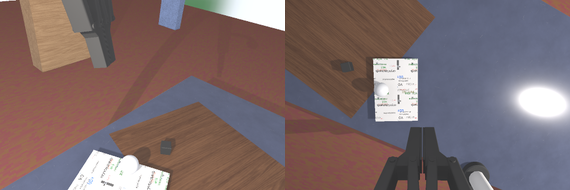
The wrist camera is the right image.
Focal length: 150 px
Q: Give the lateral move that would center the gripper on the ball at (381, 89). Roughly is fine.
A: About 108 millimeters to the left, I think.
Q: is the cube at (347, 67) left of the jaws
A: yes
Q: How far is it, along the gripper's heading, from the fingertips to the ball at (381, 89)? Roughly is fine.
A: Roughly 248 millimeters.
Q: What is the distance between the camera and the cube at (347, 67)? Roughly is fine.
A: 424 millimeters.
